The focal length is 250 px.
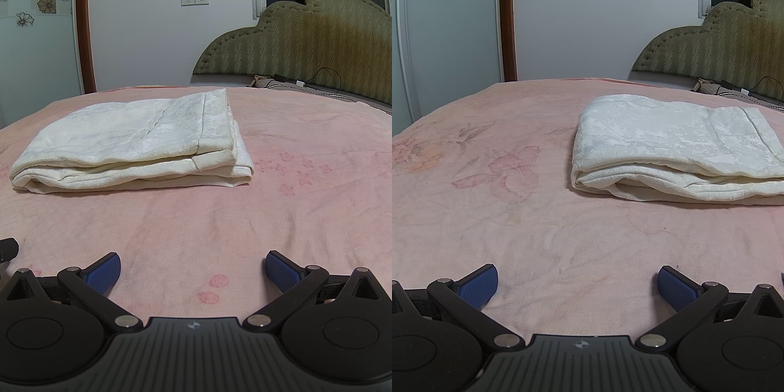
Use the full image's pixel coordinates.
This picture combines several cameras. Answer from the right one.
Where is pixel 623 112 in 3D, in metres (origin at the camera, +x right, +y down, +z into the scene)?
(0.039, -0.089, 0.254)

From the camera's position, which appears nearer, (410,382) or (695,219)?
(410,382)

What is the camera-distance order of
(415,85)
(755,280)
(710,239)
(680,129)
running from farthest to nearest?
1. (415,85)
2. (680,129)
3. (710,239)
4. (755,280)

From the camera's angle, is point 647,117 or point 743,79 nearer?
point 647,117

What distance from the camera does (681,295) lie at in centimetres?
10.7

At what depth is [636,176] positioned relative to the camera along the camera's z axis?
202 mm

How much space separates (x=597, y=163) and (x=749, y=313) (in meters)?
0.16

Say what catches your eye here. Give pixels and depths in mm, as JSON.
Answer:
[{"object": "olive padded headboard", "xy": [750, 52], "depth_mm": 1107}, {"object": "pink bedspread", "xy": [516, 226], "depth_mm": 192}]

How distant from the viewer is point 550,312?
130 mm

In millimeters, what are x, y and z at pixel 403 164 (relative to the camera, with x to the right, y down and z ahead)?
(-244, -47, 266)

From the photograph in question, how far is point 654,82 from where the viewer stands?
1414 millimetres

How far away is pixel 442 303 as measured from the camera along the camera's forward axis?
71 mm

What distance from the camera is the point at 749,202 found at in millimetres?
201

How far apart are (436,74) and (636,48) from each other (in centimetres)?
112.9

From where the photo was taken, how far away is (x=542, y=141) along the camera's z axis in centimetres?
31.7

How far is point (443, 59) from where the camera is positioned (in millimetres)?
875

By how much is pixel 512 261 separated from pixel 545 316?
0.164 feet

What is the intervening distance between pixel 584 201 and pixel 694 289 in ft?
0.44
